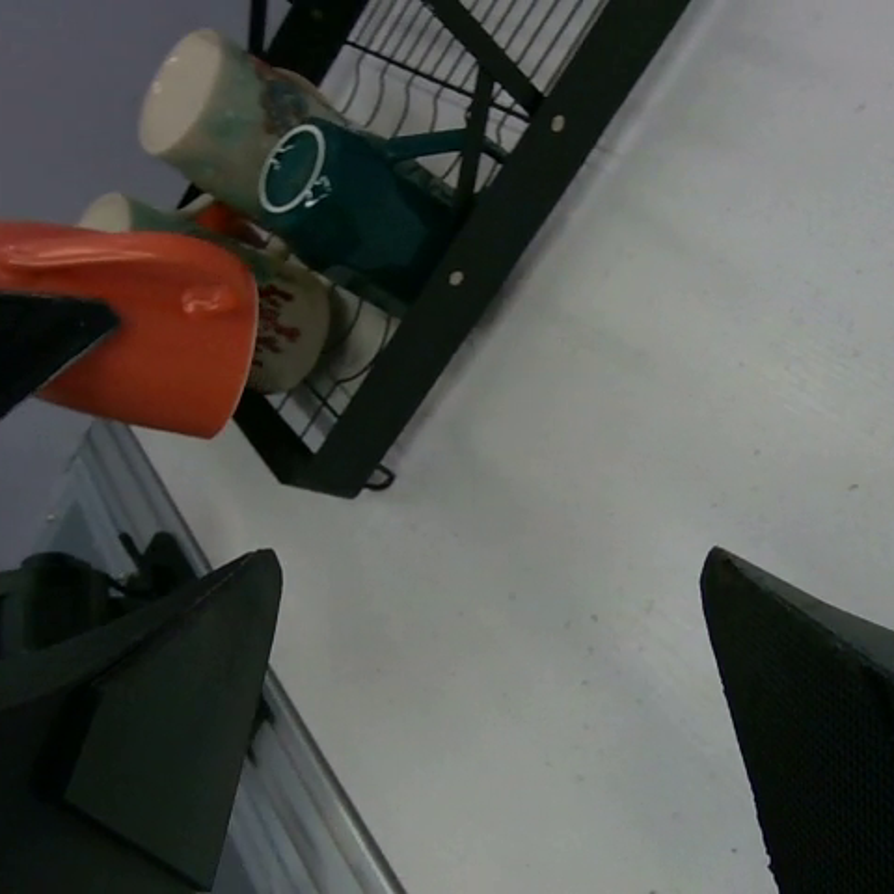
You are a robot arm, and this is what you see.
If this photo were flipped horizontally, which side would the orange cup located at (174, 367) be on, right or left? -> right
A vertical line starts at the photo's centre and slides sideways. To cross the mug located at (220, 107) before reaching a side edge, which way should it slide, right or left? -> left
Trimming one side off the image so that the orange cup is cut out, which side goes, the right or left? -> left
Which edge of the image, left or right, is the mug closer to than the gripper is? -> left
